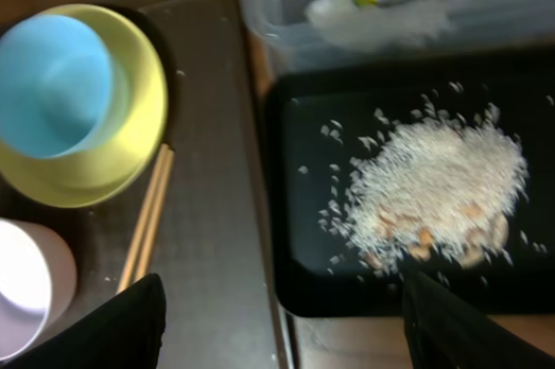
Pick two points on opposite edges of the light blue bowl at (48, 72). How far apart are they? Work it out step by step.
Real size ~ 11.8 cm
Edge pixels: (47, 15), (47, 157)
Size in the image = 157 - 15 = 142 px
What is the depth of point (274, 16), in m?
0.299
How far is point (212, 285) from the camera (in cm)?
30.6
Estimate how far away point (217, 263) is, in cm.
30.6
